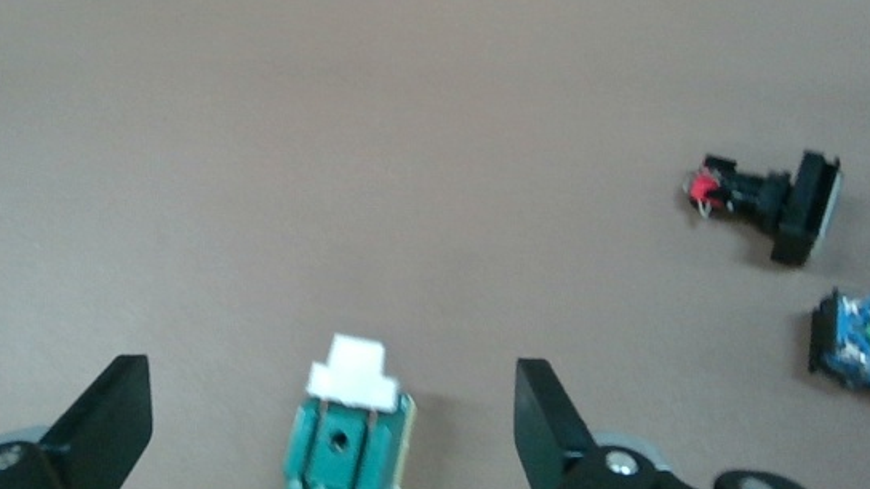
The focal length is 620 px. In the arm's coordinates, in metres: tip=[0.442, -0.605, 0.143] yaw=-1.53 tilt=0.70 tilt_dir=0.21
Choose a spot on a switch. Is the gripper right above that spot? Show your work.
Switch: at (343, 470)
Going straight down, the gripper lands at: (388, 458)
Gap right in the picture ≈ -0.018 m
Gap up in the picture ≈ -0.004 m
Picture right, in the arm's axes = (cos(yaw), sin(yaw)) = (cos(-1.53), sin(-1.53)) = (0.041, -0.999)
Picture up, in the arm's axes = (-sin(yaw), cos(yaw)) = (0.999, 0.041)
Move = gap right · picture right + gap up · picture up = -0.018 · (0.041, -0.999) + (-0.004) · (0.999, 0.041) = (-0.005, 0.018) m
Target = tip + move = (0.442, -0.605) + (-0.005, 0.018) = (0.437, -0.587) m
Distance to move = √((-0.005)² + 0.018²) = 0.019 m
Lined up (within 0.02 m)? 0.019 < 0.02, so yes
